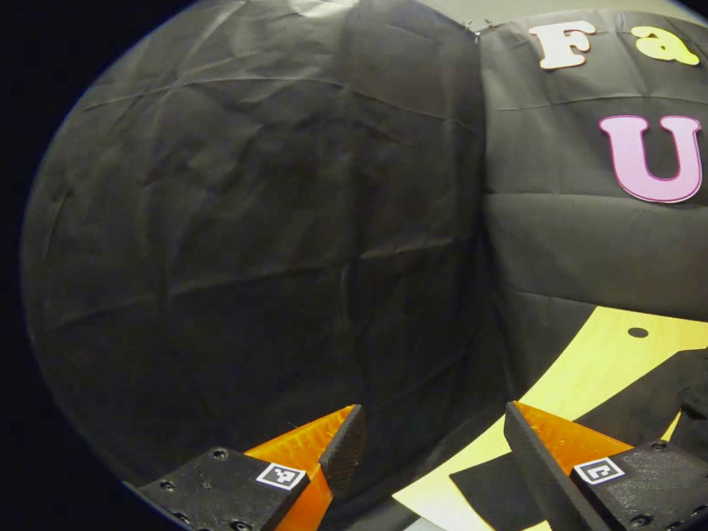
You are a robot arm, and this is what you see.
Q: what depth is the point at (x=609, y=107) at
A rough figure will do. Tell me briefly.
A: Estimated at 416 mm.
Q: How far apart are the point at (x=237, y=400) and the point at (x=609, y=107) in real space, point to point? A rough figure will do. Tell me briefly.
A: Looks like 1212 mm.
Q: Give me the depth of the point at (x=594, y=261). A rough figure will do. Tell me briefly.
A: I'd say 554 mm.
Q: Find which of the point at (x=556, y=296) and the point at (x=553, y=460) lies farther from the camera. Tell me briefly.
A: My answer is the point at (x=556, y=296).
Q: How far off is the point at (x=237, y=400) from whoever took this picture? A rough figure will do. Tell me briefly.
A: I'd say 409 mm.
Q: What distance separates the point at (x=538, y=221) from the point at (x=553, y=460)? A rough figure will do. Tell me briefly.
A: About 836 mm apart.
